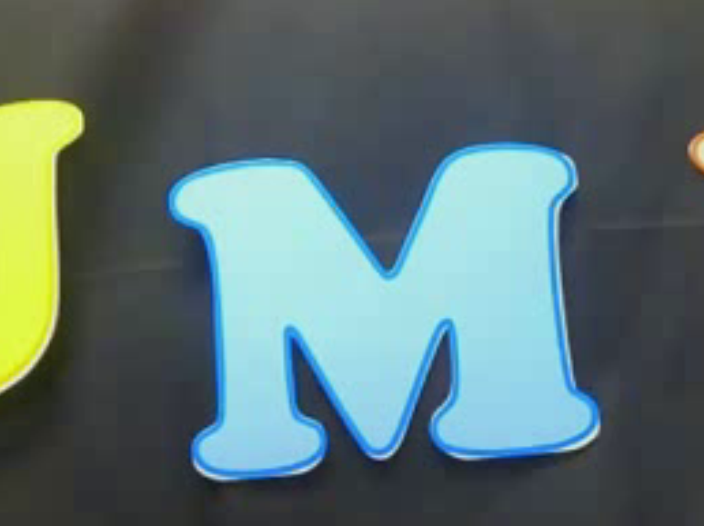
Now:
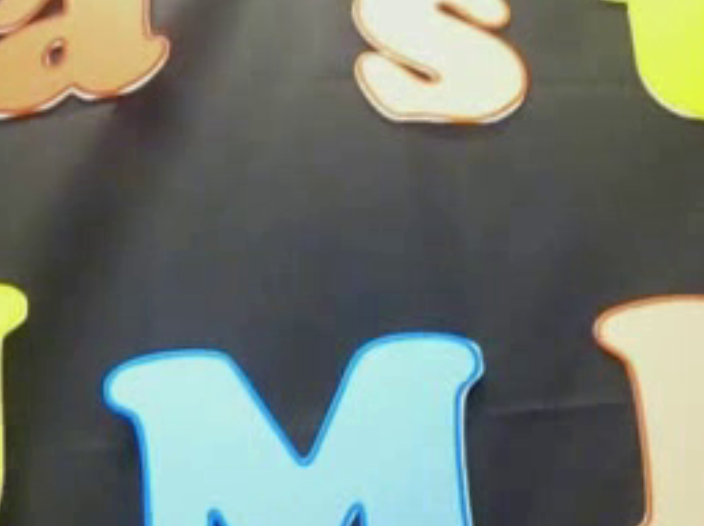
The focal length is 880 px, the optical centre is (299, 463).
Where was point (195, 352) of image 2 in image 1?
[267, 161]
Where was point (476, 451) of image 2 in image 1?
[571, 267]
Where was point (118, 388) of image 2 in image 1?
[185, 200]
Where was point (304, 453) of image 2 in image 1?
[388, 265]
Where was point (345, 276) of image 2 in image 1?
[426, 90]
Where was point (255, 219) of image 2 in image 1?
[328, 32]
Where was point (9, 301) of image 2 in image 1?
[63, 116]
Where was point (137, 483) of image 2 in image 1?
[207, 301]
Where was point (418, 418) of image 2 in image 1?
[510, 231]
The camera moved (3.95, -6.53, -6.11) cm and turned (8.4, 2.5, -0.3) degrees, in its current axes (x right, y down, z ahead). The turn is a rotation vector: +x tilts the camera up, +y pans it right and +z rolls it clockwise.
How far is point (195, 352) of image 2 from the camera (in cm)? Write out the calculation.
In image 1: (267, 161)
Lens distortion: too large to triangulate
Depth by eye ≈ 82.6 cm
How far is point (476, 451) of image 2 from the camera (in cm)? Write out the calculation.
In image 1: (571, 267)
Lens distortion: too large to triangulate
Depth by eye ≈ 81.2 cm
